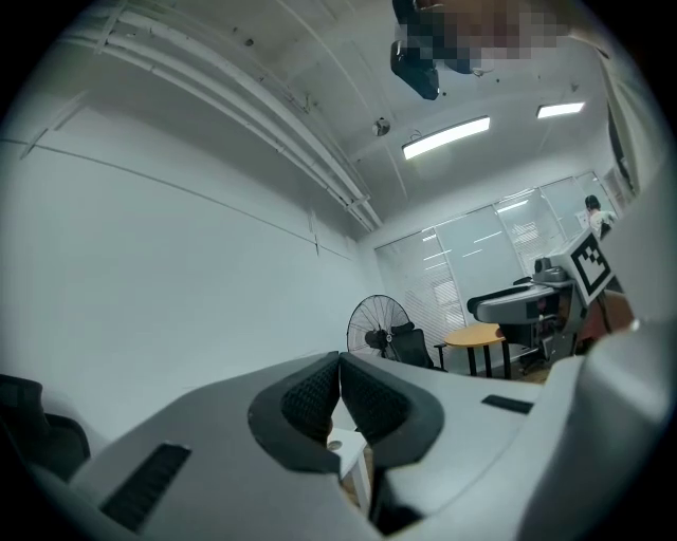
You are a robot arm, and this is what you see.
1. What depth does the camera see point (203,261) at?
About 77 cm.
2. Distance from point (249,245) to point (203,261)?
About 37 cm.
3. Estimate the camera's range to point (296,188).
About 198 cm.
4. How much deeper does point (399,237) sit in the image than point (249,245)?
About 169 cm.
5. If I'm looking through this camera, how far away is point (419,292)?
About 247 cm.
